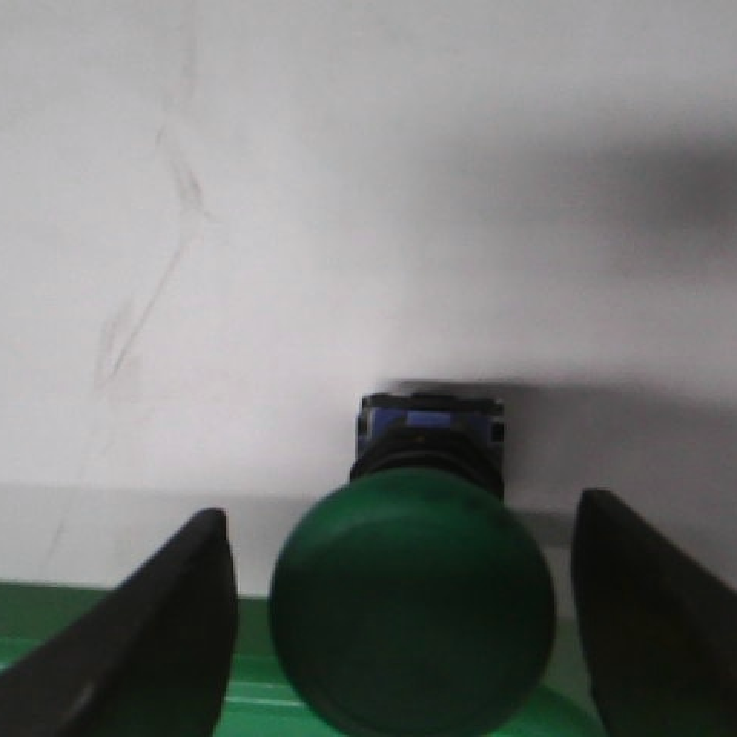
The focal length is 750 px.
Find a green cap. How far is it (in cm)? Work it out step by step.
Position in the image: (415, 601)
Opposite edges: (269, 602), (555, 602)
Size in the image = 555 - 269 = 286 px
True size ~ 3.9 cm
Distance from the camera = focal length * true size / size in the image = 750 * 3.9 / 286 = 10.2 cm
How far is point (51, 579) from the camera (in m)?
0.18
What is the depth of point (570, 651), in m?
0.18
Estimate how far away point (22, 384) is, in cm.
18.2
